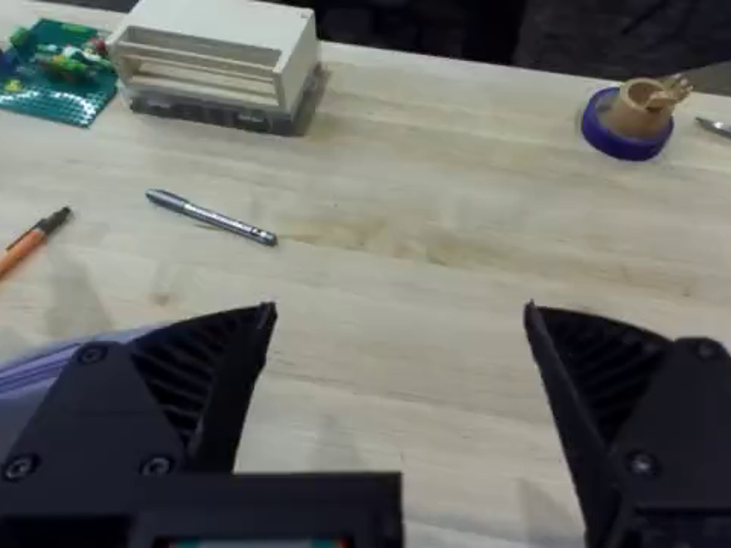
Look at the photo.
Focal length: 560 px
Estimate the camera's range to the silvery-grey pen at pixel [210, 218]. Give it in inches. 21.6 in
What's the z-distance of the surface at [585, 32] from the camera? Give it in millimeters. 2161 mm
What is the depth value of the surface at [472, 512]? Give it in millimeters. 405 mm
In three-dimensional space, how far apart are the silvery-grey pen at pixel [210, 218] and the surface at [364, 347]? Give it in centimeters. 20.3 cm
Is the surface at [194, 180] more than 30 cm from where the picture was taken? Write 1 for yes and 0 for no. 1
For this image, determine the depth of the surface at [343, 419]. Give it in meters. 0.444 m
